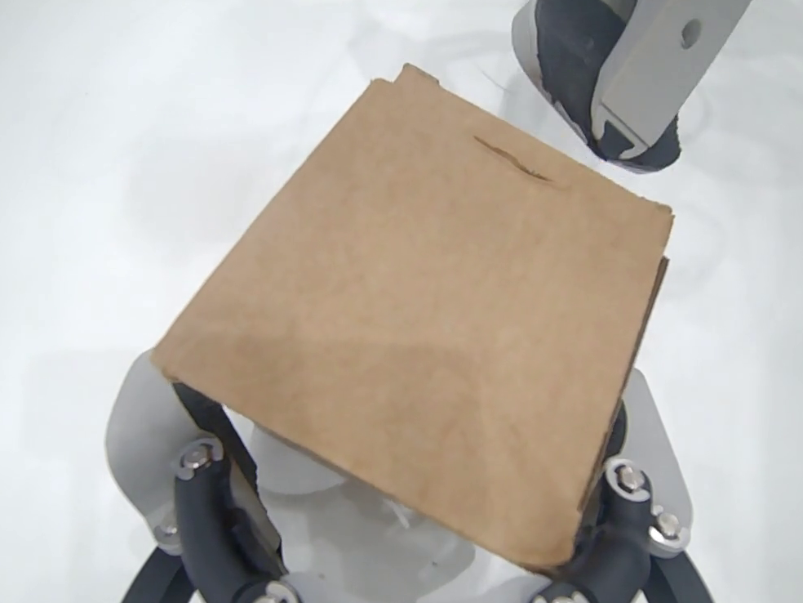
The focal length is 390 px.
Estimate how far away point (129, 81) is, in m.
0.167
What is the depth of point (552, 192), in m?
0.103
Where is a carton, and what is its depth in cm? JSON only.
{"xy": [427, 323], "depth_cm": 8.7}
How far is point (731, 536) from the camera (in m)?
0.159
